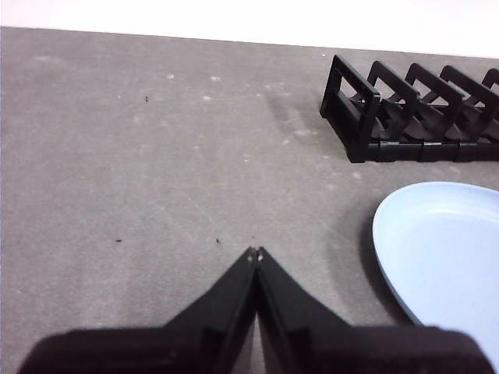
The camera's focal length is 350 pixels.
How far are the fingers' ends from the blue plate at (435, 229)? No need to be exact. Reply in plain English.
23 cm.
Still short of the black plate rack at (402, 126) after the jaws advance 19 cm straight ahead?
yes
do i go right to grab the black plate rack at (402, 126)?
yes
